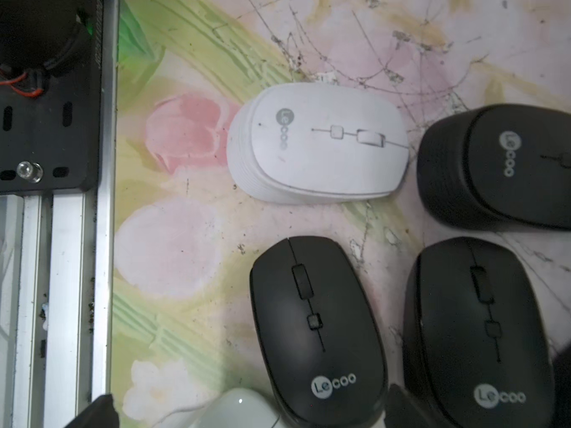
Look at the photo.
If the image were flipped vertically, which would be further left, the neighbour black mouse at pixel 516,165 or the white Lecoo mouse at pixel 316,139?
the white Lecoo mouse

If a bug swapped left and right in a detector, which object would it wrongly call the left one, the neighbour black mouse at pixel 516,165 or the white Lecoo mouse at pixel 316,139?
the neighbour black mouse

